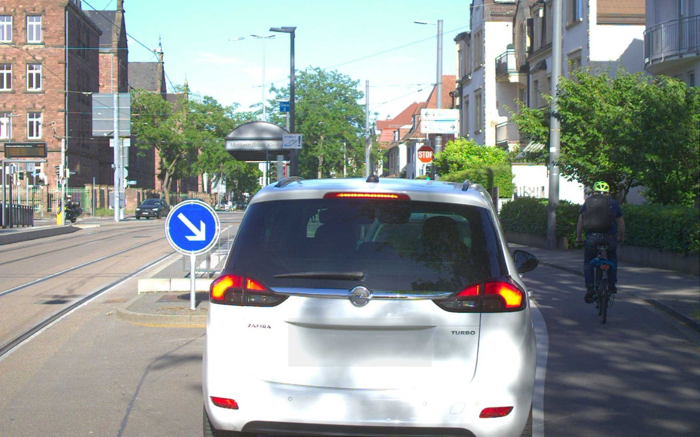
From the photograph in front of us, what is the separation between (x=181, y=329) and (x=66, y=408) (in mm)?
5769

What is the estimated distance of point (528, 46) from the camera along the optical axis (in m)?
66.3

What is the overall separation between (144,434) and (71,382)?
2422 millimetres

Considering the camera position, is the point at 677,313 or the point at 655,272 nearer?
the point at 677,313

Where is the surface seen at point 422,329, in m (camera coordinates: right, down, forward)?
(0.37, 0.57, 6.20)

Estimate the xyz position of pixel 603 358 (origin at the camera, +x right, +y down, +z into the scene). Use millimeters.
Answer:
(2522, 1417, 12335)

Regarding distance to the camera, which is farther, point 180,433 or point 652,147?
point 652,147

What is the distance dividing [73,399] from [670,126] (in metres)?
22.7

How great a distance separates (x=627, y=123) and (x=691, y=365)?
18.6 meters

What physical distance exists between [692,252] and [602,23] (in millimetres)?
26670

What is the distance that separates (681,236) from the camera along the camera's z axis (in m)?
24.8

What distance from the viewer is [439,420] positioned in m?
6.14

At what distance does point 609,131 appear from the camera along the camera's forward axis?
30.6 meters

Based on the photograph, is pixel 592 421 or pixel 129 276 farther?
pixel 129 276

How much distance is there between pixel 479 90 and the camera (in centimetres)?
7279

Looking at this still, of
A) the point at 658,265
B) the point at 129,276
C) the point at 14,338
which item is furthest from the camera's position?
the point at 658,265

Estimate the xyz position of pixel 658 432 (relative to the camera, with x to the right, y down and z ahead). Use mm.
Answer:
(2119, 1483, 8526)

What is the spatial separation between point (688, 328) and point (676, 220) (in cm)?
1038

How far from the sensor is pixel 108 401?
9.23m

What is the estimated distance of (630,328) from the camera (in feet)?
49.8

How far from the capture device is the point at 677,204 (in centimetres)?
2928

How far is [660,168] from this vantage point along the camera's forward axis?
29.1 metres

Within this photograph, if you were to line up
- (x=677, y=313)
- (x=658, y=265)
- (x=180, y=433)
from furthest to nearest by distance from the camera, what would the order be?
1. (x=658, y=265)
2. (x=677, y=313)
3. (x=180, y=433)
